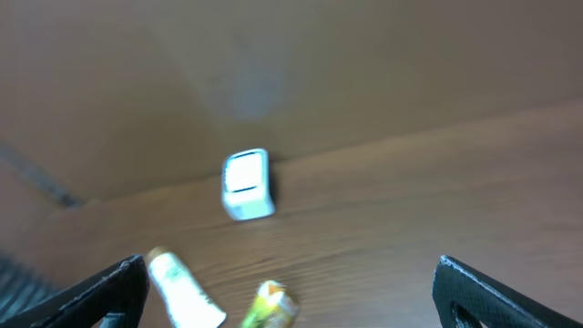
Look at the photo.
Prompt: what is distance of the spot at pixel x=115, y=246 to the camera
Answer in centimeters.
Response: It's 71.4 cm away.

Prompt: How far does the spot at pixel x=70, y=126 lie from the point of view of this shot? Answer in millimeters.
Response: The camera is 726 mm from the spot at pixel x=70, y=126.

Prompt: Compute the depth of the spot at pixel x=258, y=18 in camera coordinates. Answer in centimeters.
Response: Somewhere near 49.7 cm.

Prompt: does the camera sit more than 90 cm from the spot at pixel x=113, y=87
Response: No

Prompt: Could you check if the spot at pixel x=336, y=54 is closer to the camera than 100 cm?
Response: Yes

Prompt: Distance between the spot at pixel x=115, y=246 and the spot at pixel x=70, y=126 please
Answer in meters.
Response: Estimated: 0.318 m.

